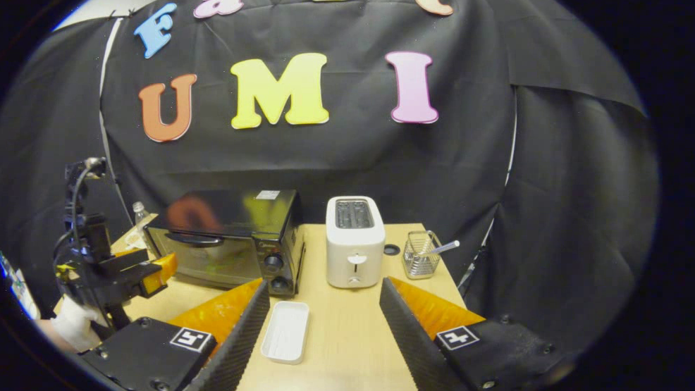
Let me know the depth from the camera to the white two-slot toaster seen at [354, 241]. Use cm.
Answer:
~42.7cm
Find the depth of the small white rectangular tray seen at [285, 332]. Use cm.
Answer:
~33.8cm
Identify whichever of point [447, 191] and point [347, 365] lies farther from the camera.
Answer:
Point [447, 191]
